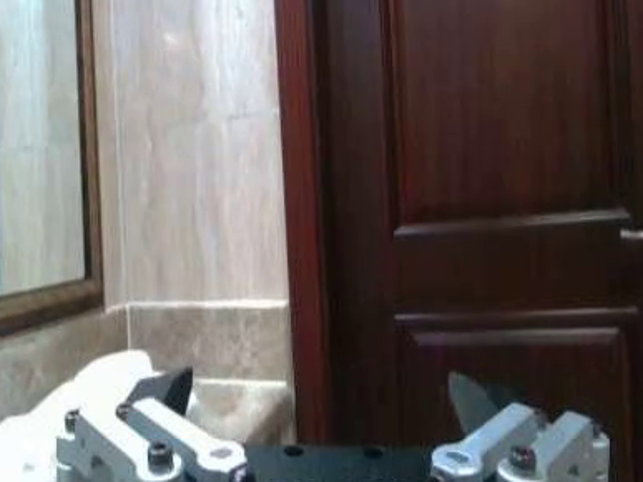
How far back from the lens is the spot at pixel column 173, row 12?
Answer: 112.2 centimetres.
which is nearer, the spot at pixel column 186, row 55 or the spot at pixel column 40, row 398
Answer: The spot at pixel column 40, row 398.
depth of the spot at pixel column 241, row 361
Answer: 108.7 centimetres.
